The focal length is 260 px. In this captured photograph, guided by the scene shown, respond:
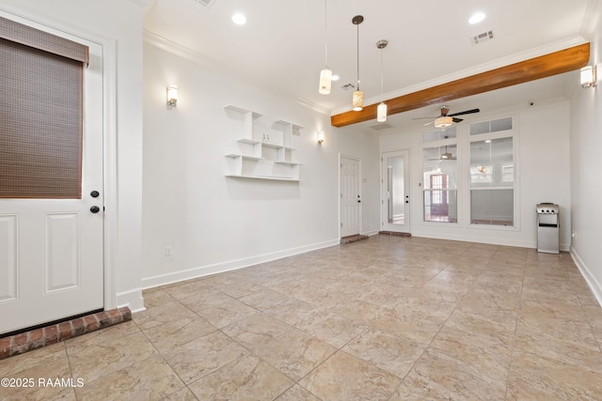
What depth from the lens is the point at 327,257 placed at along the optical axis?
15.3 ft

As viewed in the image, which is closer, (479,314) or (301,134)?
(479,314)

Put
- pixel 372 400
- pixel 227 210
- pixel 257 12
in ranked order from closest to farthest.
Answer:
1. pixel 372 400
2. pixel 257 12
3. pixel 227 210

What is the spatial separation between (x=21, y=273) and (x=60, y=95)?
4.84 ft

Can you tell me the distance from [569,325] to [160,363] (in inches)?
126

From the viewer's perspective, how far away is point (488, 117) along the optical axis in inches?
228

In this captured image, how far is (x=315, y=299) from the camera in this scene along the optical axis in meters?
2.75

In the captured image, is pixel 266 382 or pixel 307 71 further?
pixel 307 71

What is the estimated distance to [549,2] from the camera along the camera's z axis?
2.68 m

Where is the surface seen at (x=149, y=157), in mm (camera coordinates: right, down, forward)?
(-1850, -527, 3113)

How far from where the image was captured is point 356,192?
6730 millimetres

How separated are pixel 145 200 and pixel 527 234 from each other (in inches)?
279

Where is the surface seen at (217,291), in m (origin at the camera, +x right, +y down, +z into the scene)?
(-0.98, 1.07, 2.99)

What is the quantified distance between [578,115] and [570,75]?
2.12ft

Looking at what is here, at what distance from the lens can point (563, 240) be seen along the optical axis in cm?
493

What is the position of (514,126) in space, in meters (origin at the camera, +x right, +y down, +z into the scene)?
(4.61, -1.61, 5.53)

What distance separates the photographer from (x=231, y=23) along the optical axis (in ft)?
9.77

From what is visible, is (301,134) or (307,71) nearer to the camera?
(307,71)

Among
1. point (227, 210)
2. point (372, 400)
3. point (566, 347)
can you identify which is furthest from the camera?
point (227, 210)

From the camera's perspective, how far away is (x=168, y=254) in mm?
3277

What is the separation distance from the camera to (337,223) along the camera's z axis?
6.02 meters

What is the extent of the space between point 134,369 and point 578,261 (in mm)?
5688

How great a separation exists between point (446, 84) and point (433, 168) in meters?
2.94
